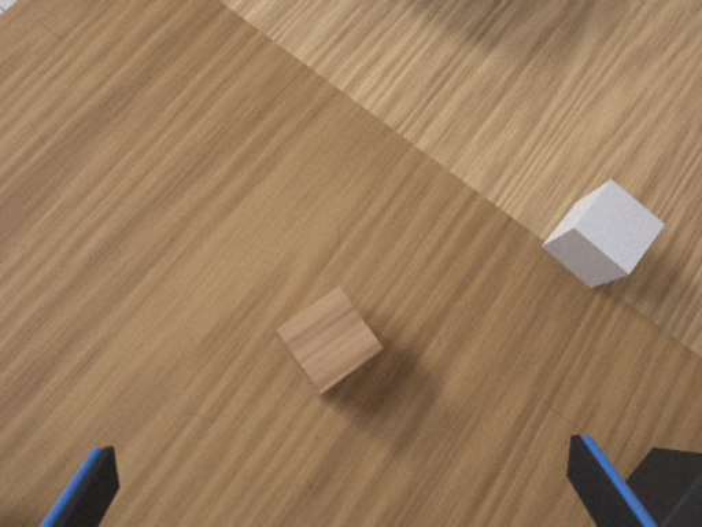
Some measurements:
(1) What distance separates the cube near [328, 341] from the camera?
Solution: 8.4in
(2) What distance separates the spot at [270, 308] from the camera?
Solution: 9.5in
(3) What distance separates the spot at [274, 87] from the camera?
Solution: 10.5in
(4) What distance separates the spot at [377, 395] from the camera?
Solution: 9.4in
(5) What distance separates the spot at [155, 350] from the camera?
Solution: 9.1in
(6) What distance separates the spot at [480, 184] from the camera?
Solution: 10.6in
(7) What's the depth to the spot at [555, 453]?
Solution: 9.6in
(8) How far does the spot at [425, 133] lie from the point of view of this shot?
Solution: 10.7in
